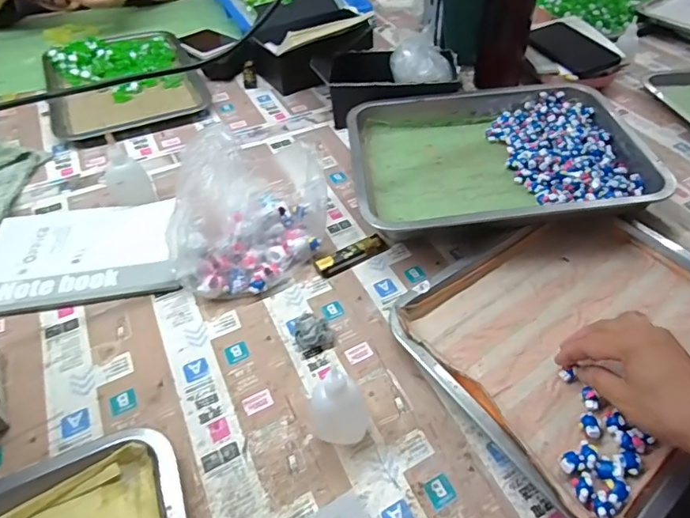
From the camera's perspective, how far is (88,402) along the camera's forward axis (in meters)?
0.448

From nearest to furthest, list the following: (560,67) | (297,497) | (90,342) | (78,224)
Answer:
(297,497) < (90,342) < (78,224) < (560,67)

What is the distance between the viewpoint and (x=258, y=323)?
0.493 m

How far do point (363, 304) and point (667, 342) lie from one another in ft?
0.873

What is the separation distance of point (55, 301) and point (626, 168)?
2.056 feet

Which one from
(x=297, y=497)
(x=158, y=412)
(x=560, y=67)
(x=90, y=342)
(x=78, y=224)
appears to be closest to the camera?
(x=297, y=497)

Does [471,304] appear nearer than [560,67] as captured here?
Yes

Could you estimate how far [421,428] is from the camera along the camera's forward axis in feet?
1.363

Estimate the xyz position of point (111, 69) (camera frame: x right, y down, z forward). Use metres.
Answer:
(-0.365, -0.303, 0.814)

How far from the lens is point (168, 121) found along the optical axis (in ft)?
2.416

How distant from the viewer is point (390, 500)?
37.9 cm

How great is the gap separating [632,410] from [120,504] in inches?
14.46

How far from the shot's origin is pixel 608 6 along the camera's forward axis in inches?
32.67

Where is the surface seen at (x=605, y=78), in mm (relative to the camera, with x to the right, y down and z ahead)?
(414, -285, 724)

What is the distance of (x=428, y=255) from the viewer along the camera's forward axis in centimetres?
54.3

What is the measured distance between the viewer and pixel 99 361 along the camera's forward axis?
47.6cm

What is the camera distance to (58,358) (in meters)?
0.480

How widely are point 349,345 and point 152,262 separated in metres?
0.226

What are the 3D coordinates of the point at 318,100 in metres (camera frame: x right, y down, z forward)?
(-0.038, -0.250, 0.770)

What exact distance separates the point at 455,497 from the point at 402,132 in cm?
46.2

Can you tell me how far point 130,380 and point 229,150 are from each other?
0.759ft

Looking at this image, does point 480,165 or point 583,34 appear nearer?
point 480,165

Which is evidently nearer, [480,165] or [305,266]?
[305,266]
